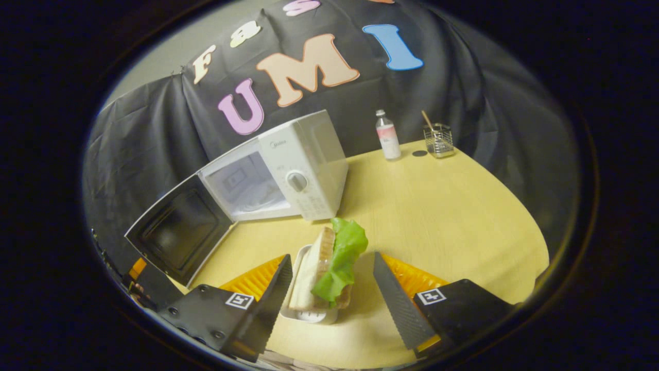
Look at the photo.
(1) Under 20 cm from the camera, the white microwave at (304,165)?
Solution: no
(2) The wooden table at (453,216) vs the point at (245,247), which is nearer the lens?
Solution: wooden table at (453,216)
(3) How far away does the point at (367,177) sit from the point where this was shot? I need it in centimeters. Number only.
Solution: 48.7
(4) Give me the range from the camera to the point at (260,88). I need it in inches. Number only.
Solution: 21.6
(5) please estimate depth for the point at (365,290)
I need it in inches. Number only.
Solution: 7.3
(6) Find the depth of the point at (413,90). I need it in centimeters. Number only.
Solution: 45.3
